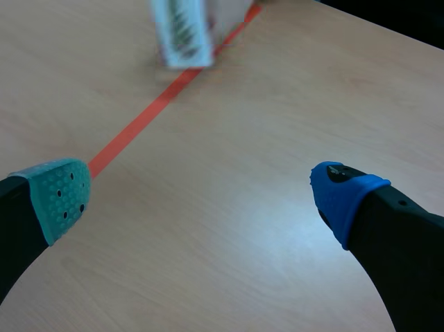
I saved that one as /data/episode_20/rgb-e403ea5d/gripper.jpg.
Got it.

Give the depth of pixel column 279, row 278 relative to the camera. ~10.8 inches.
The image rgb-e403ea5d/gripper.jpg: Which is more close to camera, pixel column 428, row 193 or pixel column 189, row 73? Pixel column 428, row 193.
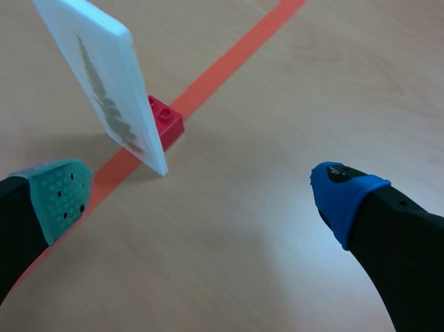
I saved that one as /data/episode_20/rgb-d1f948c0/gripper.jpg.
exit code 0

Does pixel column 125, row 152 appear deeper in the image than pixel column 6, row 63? No.
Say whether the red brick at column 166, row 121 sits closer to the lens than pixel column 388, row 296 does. No.
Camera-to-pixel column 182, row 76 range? ~8.9 inches.
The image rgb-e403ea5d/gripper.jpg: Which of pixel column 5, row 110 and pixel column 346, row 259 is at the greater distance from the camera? Pixel column 5, row 110.
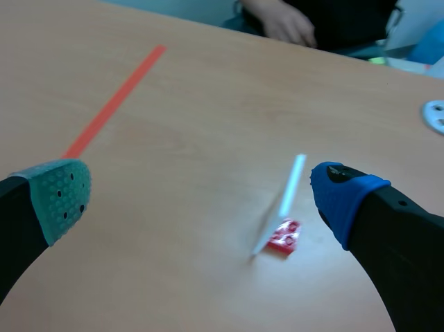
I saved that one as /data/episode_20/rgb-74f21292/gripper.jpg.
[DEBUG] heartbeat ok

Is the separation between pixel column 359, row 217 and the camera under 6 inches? Yes.
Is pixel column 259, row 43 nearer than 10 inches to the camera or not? No.
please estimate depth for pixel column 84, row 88 ~16.3 inches.
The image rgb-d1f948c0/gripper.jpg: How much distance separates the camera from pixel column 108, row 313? ~6.1 inches.
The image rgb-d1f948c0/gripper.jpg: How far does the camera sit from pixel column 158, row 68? ~9.1 inches.
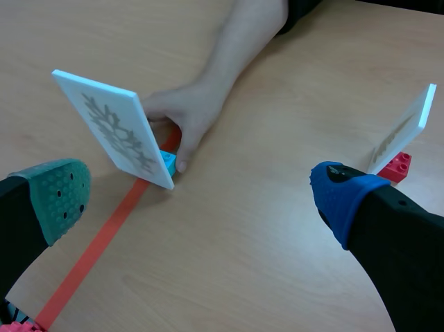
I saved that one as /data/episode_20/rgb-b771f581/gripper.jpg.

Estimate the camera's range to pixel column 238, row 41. ~14.6 inches.
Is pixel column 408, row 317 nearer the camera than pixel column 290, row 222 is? Yes.
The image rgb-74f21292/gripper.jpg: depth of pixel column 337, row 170 ~3.8 inches.
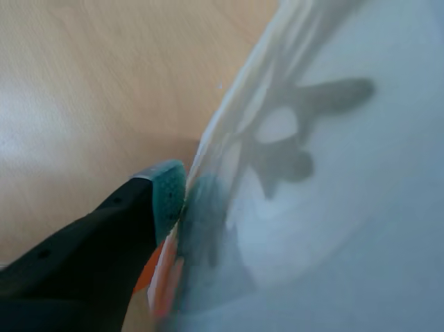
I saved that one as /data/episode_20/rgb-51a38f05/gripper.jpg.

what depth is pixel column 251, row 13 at ~8.3 inches.
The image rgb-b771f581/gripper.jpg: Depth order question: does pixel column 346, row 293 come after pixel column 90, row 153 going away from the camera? No.
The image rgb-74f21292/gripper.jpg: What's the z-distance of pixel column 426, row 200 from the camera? ~12.9 inches.
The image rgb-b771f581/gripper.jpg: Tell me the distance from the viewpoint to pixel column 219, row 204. ~13.2 inches.
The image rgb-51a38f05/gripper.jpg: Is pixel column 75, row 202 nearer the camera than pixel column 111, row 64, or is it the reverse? Pixel column 75, row 202.
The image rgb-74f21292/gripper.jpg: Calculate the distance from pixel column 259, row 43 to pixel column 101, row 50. ~11.0 inches.
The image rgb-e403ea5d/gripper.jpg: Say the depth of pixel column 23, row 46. ~16.1 inches.
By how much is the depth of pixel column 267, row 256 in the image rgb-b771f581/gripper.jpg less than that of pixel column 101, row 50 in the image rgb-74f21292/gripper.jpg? 6.6 inches.
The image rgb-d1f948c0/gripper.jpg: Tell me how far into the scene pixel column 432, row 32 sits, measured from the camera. ~9.8 inches.
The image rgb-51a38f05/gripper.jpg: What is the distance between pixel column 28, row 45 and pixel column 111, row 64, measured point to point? ~2.5 inches.
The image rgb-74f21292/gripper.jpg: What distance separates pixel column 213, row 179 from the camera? ~13.1 inches.
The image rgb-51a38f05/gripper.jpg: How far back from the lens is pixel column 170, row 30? ~7.9 inches.
